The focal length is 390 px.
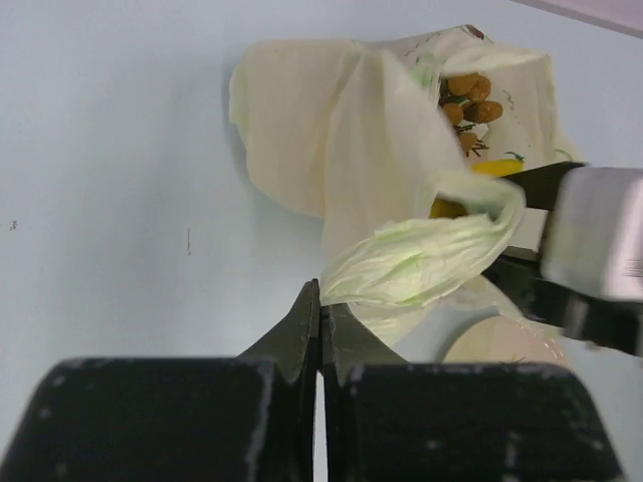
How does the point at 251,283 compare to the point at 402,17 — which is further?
the point at 402,17

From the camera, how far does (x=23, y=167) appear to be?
0.334 meters

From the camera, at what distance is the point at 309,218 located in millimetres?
412

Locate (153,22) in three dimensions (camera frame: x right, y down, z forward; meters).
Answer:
(-0.173, -0.217, 0.397)

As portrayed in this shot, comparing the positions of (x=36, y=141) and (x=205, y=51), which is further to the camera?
(x=205, y=51)

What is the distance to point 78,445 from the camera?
0.102 ft

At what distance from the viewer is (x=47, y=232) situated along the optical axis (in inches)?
13.06

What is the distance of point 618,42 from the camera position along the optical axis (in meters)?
0.660

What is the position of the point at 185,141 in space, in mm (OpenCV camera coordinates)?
(-135, -95, 383)

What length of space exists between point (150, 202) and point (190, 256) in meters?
0.062

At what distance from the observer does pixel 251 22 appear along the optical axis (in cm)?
43.6

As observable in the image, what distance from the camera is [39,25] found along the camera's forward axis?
361 millimetres

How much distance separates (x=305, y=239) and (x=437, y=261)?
0.274m

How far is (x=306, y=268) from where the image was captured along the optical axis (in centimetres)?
40.0

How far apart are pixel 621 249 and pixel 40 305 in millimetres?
389

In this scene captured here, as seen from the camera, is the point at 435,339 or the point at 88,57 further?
the point at 435,339

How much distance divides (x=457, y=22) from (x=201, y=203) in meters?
0.434
